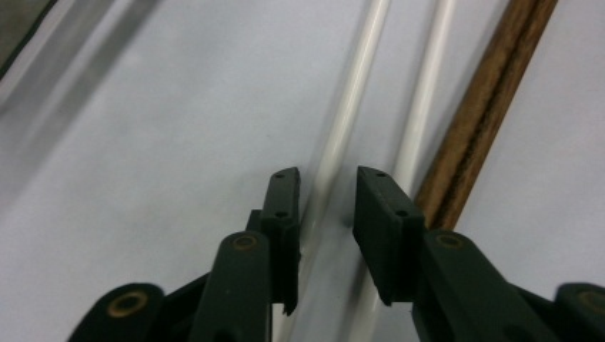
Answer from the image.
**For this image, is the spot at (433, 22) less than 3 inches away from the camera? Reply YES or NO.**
NO

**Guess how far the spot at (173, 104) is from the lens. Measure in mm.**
104 millimeters

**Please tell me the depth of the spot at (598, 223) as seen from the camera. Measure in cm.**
11.4 centimeters

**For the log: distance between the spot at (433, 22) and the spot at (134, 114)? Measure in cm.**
10.6 centimeters

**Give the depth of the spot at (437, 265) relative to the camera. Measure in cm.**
5.9 centimeters

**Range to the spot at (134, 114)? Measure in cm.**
10.4 centimeters

